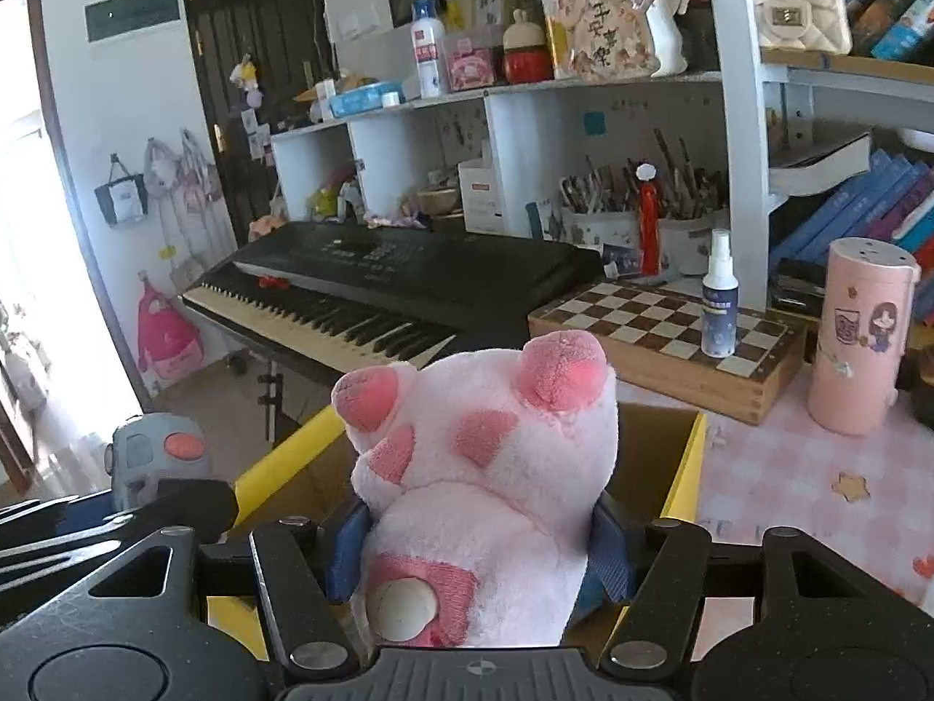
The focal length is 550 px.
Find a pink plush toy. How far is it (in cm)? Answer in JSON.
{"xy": [489, 467], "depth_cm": 11.4}
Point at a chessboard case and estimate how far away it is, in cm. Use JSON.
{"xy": [673, 336], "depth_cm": 52.1}
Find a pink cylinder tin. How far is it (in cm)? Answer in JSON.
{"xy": [862, 336], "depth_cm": 36.3}
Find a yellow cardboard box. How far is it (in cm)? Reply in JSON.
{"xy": [687, 467], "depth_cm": 26.0}
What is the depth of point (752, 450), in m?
0.419
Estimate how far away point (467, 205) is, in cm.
95.0
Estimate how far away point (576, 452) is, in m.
0.116
